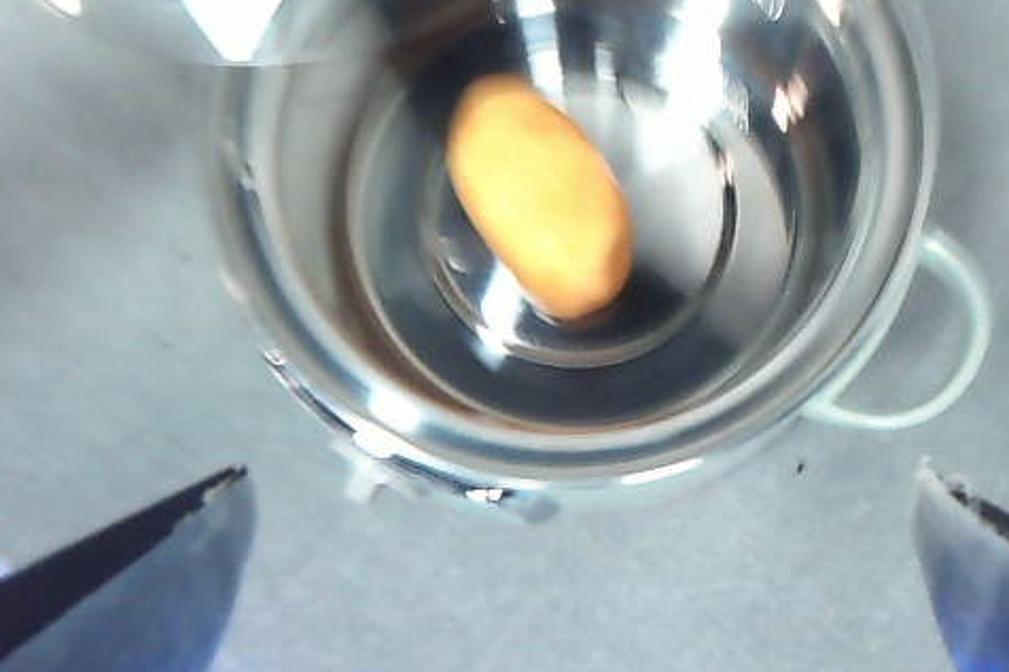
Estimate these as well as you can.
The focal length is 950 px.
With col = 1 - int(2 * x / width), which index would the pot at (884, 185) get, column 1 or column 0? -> Column 0.
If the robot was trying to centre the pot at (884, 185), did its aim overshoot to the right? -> No.
